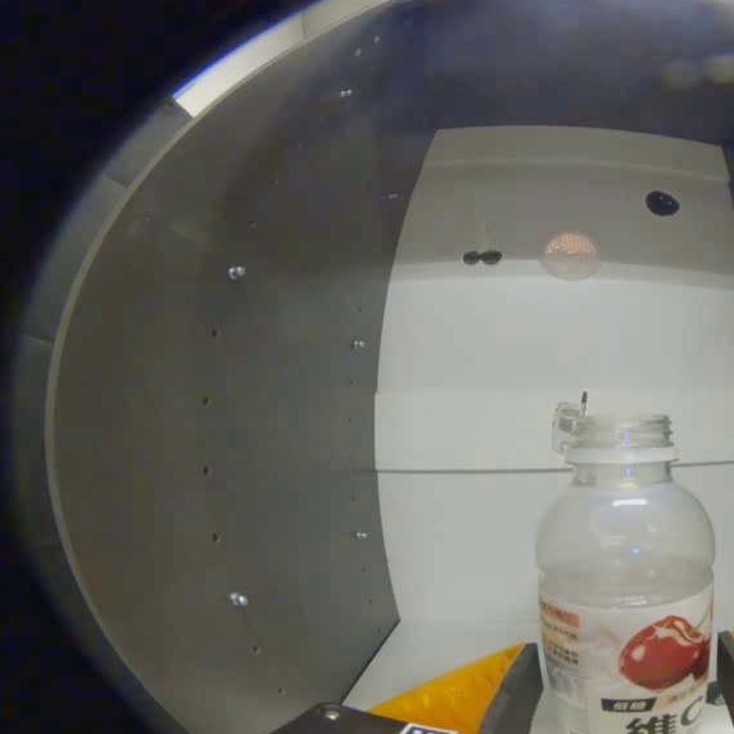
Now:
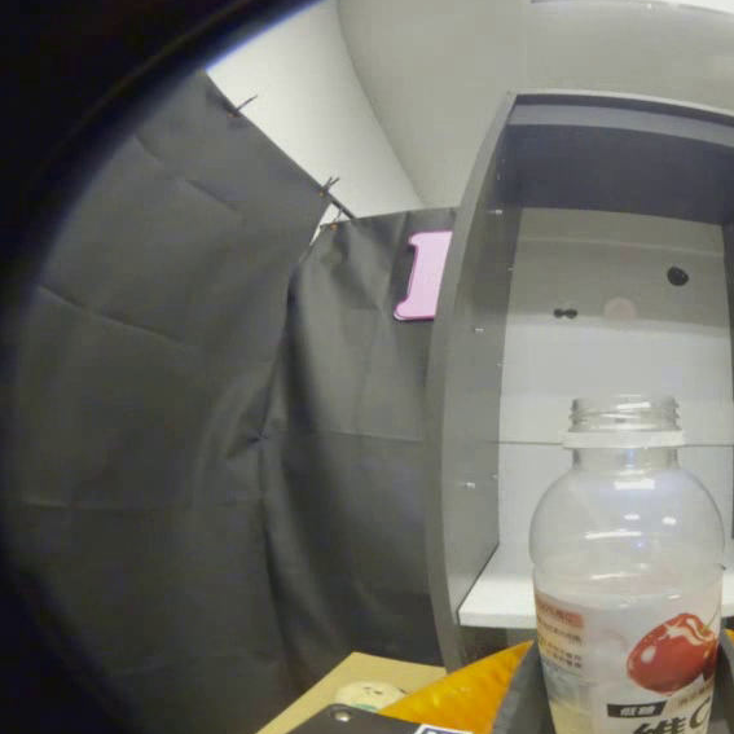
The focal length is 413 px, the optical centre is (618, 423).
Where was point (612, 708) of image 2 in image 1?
moved
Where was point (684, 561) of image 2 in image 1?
moved
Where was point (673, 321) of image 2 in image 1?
[658, 265]
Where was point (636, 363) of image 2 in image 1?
[598, 330]
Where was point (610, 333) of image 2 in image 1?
[555, 283]
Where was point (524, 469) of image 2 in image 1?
[420, 513]
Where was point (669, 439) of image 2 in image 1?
moved
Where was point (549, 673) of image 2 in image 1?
on the gripper
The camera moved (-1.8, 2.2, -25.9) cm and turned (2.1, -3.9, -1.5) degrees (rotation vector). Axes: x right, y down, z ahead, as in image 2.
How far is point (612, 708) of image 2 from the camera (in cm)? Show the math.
Same point in image 1: it moved, so can't triangulate
Estimated depth: about 9.5 cm
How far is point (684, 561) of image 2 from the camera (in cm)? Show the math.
Same point in image 1: it moved, so can't triangulate
Estimated depth: about 10.5 cm
